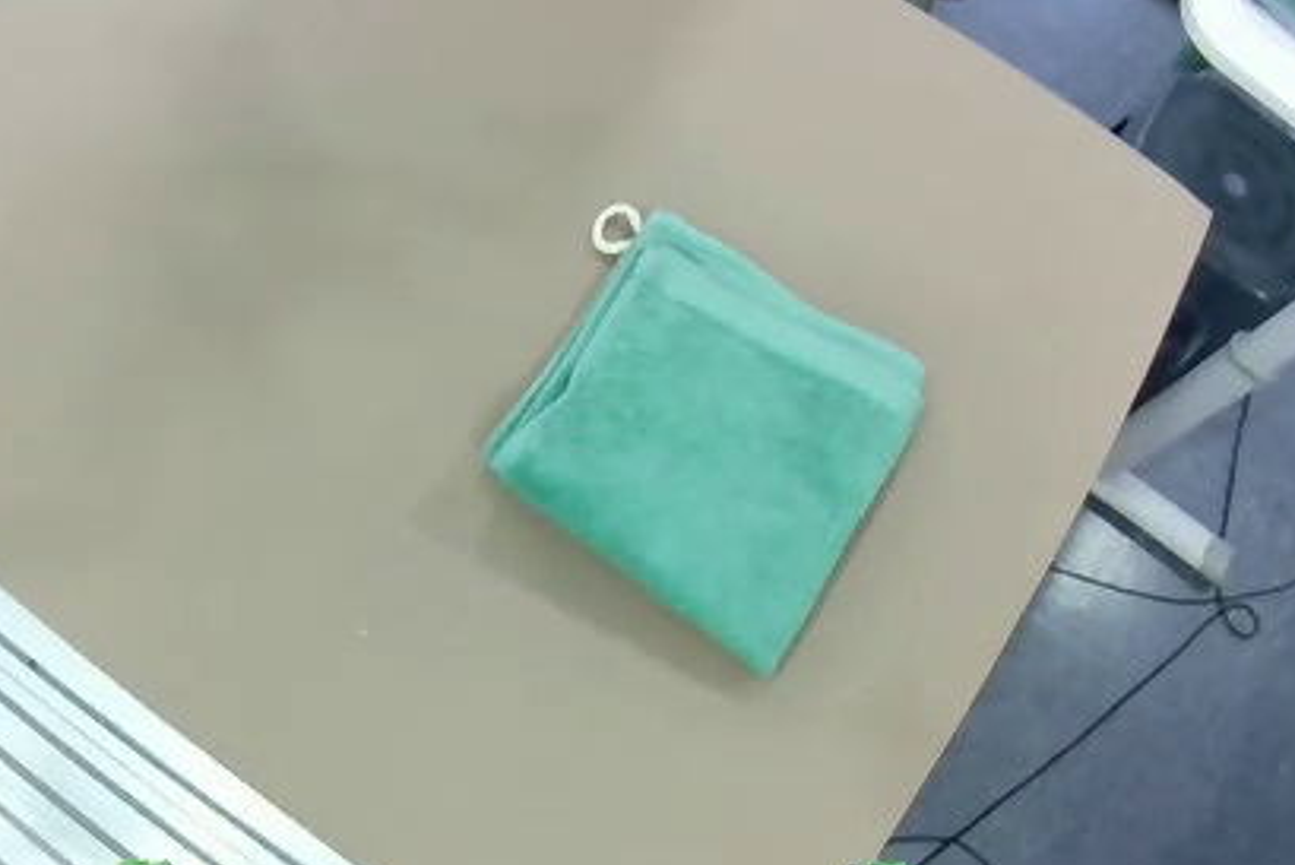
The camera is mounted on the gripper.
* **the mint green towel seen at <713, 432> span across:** 17 cm
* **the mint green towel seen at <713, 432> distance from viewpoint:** 55 cm
